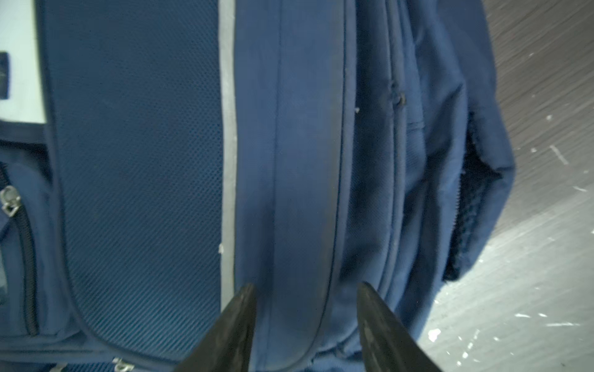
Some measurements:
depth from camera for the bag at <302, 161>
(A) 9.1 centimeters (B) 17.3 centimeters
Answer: A
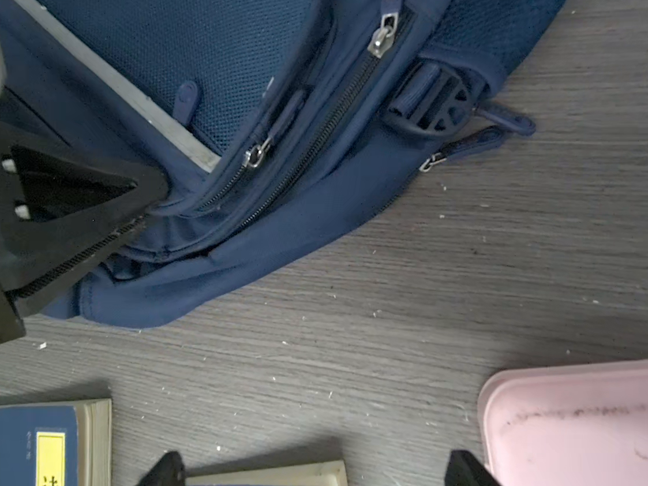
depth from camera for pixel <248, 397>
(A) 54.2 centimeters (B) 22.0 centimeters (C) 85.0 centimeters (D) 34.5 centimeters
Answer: B
